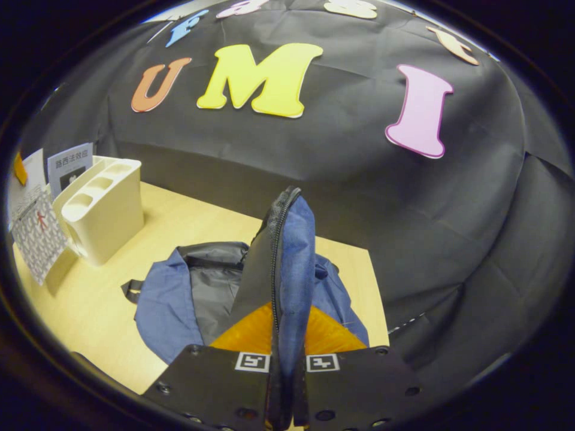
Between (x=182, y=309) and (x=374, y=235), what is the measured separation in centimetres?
52.6

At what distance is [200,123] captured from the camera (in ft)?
1.684

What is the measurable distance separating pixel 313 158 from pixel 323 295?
0.355m

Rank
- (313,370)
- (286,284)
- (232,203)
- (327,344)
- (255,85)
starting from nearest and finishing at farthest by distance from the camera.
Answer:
(313,370), (327,344), (286,284), (255,85), (232,203)

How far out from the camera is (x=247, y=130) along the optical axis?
49.1 centimetres

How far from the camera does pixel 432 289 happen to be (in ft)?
1.604

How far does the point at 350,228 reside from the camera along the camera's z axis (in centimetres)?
55.0

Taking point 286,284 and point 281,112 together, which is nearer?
point 286,284

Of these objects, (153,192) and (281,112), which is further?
(153,192)

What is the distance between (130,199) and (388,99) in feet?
2.130

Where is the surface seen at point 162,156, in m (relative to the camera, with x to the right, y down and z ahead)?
(-0.462, -0.263, 0.596)

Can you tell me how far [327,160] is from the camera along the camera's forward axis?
1.514 ft

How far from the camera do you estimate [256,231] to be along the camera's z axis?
562mm

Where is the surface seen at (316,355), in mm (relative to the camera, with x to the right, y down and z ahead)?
(13, 67, 62)

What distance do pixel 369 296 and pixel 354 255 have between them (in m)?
0.159

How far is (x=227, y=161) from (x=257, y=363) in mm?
565

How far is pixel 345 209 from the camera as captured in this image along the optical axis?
0.520m

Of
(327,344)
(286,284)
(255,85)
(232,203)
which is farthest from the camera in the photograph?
(232,203)

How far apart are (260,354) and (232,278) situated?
0.327 metres

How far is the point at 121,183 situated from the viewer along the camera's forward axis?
296mm

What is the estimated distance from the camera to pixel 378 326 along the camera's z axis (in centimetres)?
33.2

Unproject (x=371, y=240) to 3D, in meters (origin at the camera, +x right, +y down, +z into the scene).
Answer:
(0.250, 0.079, 0.547)

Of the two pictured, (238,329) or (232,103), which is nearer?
(238,329)
